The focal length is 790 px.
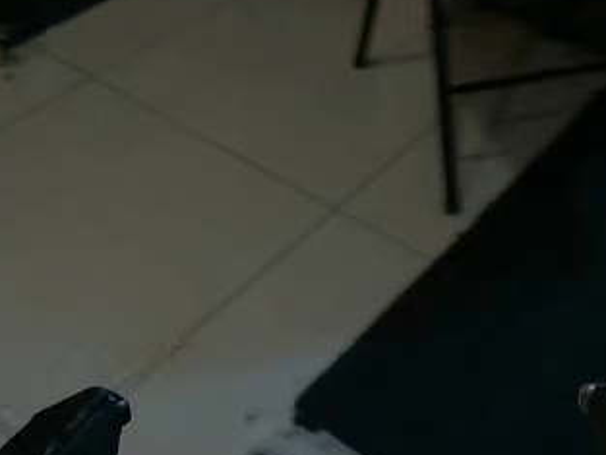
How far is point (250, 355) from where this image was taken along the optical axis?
3.193ft

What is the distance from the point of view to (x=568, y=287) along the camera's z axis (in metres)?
1.058

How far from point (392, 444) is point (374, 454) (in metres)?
0.024

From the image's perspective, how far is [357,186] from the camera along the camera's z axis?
1.208 meters

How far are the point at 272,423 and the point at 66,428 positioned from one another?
2.749 ft

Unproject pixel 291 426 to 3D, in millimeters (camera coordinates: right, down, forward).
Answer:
(-13, 228, 898)

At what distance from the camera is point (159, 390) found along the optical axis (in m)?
0.936

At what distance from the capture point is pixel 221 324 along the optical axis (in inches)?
39.75

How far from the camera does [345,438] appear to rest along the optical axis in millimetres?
887

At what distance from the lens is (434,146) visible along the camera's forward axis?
1282 mm

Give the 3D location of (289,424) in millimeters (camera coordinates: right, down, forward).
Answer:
(-15, 226, 901)

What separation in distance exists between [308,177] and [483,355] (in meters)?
0.405

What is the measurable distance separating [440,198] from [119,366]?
0.530m

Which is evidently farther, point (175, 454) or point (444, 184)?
point (444, 184)

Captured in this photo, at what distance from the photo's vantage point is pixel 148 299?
3.411 ft

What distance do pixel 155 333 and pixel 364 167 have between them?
0.436 metres

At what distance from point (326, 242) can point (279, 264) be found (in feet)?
0.255

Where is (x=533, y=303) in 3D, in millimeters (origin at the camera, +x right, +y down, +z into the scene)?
(301, 99, 1036)

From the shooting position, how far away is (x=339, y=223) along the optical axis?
114.9 cm
